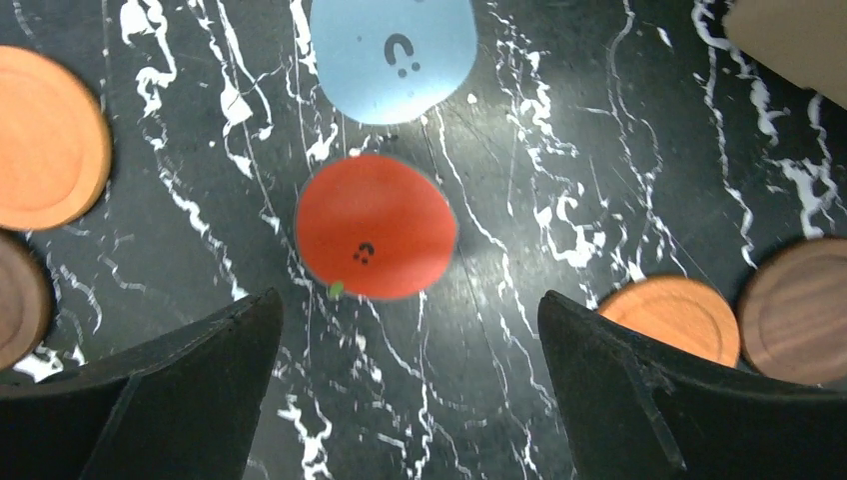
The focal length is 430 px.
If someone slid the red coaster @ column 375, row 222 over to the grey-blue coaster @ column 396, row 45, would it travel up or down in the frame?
Up
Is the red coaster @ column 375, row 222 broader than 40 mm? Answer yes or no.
Yes
